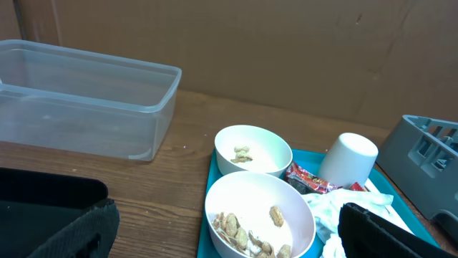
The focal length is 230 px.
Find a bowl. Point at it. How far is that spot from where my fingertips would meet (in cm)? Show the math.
Where the fingertips would meet: at (227, 212), depth: about 9.5 cm
Bowl: at (270, 153), depth: about 39.4 cm
Ahead = object depth - fingertip depth = 39.4 - 9.5 = 29.9 cm
Right of the fingertips: about 7.1 cm
Down from the fingertips: about 0.5 cm
Total distance = sqrt(ahead^2 + right^2 + down^2) = sqrt(29.9^2 + 7.1^2 + 0.5^2) = 30.7 cm
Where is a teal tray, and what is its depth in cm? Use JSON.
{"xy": [309, 158], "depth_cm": 42.6}
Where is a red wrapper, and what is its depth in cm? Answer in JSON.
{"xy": [304, 181], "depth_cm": 33.7}
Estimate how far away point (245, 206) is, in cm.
29.6
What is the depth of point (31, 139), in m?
0.331
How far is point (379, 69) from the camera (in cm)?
56.3
